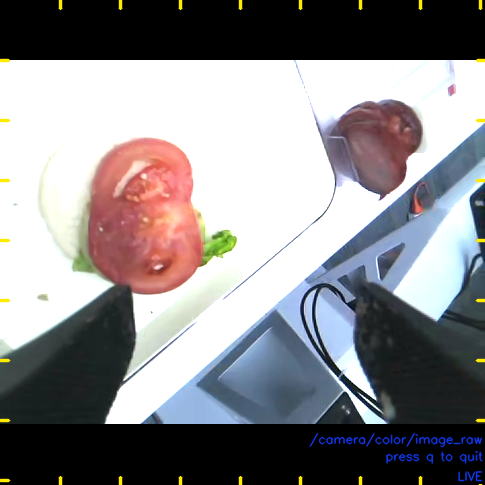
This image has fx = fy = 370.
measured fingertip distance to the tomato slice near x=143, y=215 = 11.6 centimetres
